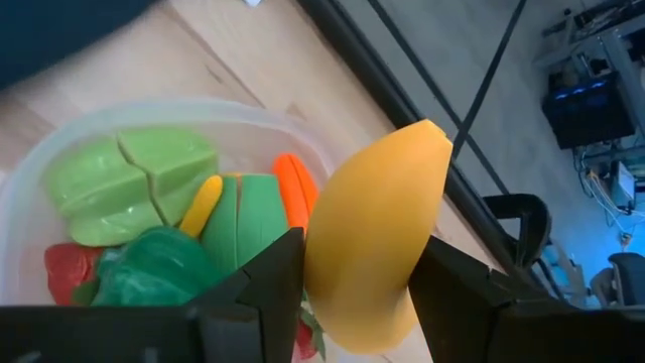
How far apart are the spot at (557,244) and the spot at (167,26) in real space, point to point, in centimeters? Roughly 300.4 centimeters.
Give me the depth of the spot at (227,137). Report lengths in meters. 0.179 meters, roughly.
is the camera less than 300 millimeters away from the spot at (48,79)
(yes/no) yes
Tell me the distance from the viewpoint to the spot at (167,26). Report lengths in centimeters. About 20.6 centimeters from the camera.
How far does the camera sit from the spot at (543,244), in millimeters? That's 371 millimeters.
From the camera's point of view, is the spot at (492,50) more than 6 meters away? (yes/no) no
